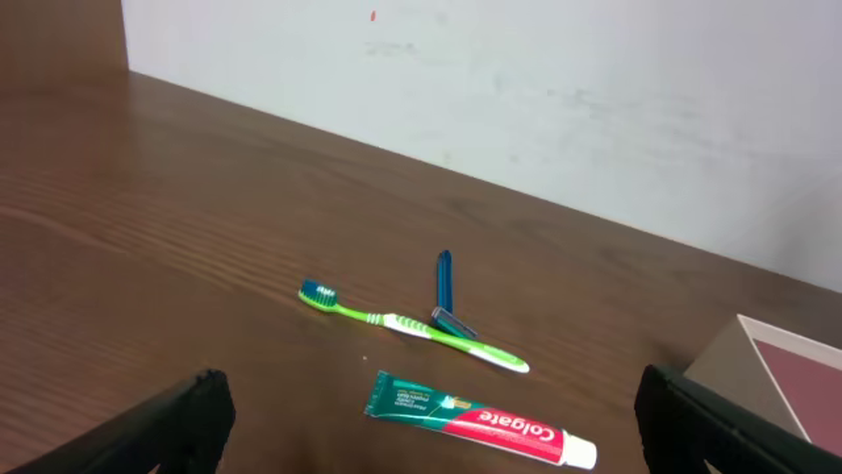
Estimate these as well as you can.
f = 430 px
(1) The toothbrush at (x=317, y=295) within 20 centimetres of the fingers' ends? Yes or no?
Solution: no
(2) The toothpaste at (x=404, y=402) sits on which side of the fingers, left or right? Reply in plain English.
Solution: My answer: left.
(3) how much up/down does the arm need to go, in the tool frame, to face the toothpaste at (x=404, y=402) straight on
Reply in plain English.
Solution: You need 13.8 centimetres down.
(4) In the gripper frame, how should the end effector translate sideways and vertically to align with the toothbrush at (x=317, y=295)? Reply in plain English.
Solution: Move the gripper 8.1 centimetres left and 11.2 centimetres down.
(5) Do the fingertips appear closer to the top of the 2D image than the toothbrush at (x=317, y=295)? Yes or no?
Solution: No.
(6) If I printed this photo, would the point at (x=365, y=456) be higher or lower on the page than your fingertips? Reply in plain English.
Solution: In the photo, the point at (x=365, y=456) appears lower than the fingertips.
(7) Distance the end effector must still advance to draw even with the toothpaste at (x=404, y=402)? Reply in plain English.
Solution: Estimated 12.5 centimetres.
